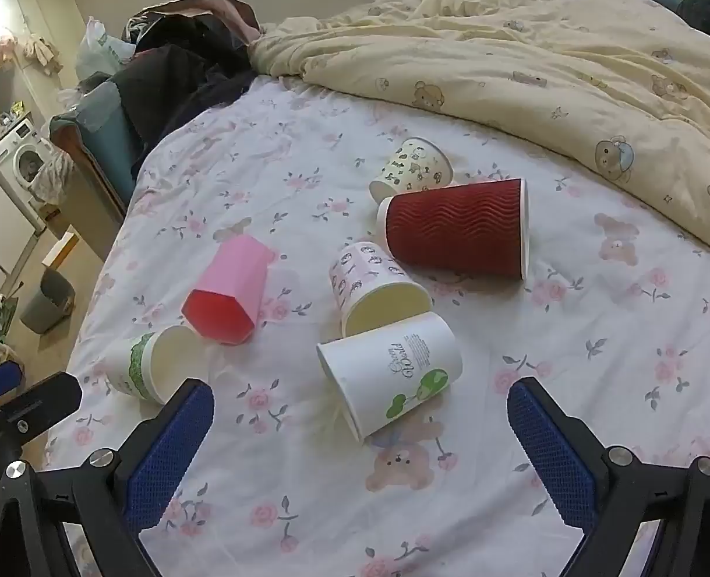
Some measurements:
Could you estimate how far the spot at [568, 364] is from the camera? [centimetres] Its depth is about 22.9 centimetres.
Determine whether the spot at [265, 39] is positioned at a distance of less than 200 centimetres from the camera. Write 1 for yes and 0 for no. 1
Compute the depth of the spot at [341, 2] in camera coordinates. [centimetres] The depth is 114.9 centimetres.
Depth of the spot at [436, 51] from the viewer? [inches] Its depth is about 18.8 inches.
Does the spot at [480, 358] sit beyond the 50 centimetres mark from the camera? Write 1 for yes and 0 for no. 0
